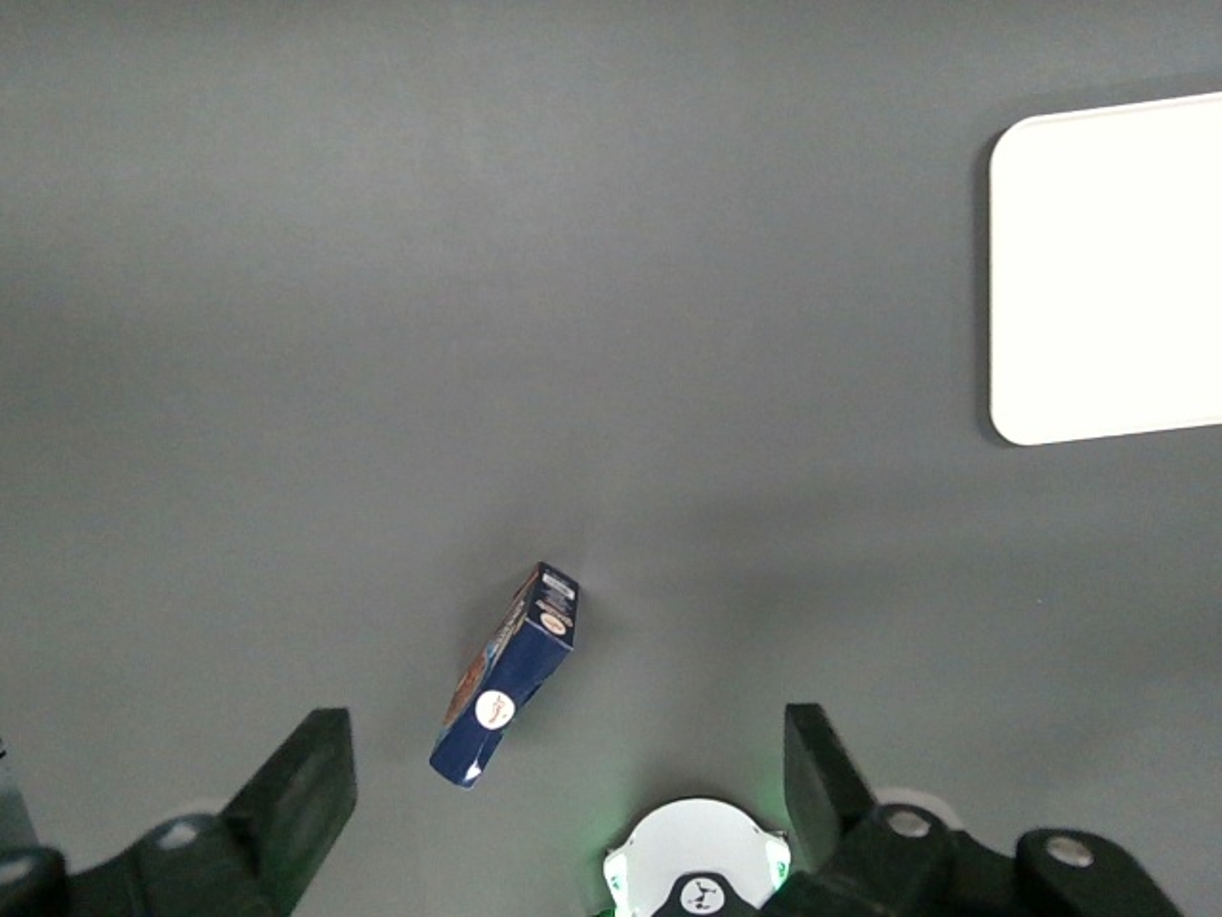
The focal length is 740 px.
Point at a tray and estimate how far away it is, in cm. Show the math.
Location: (1108, 279)
Endpoints: (1104, 107), (1104, 436)
Size in pixels = 436 - 107 = 329 px
True size ~ 26.6 cm
Distance = focal length * true size / size in pixels = 740 * 26.6 / 329 = 59.8 cm
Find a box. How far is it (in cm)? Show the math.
Location: (508, 675)
Endpoints: (445, 778), (570, 580)
Size in pixels = sqrt((570 - 445)**2 + (778 - 580)**2) = 234 px
True size ~ 19.4 cm
Distance = focal length * true size / size in pixels = 740 * 19.4 / 234 = 61.4 cm
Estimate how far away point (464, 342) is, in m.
0.63
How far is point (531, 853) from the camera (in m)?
0.76
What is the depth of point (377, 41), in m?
0.57
